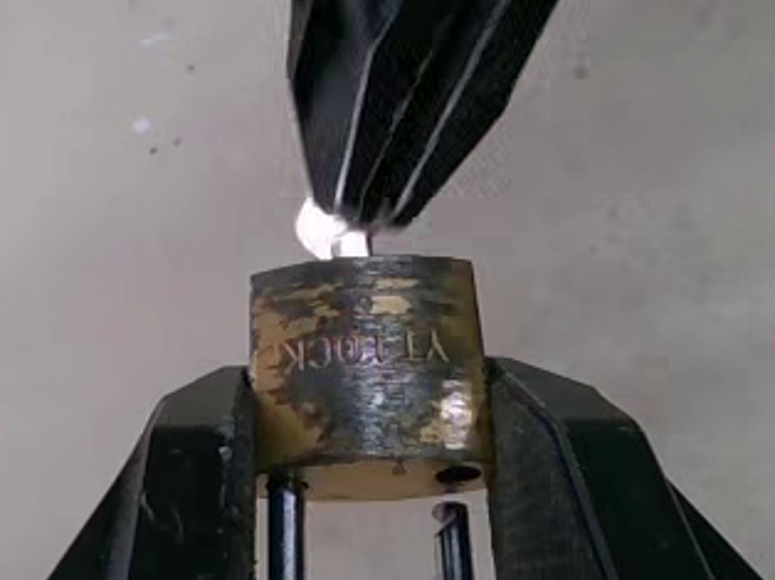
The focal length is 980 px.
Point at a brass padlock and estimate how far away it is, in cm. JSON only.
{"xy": [368, 388], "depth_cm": 8.9}
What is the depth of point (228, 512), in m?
0.072
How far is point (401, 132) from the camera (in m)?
0.101
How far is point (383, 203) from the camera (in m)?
0.105
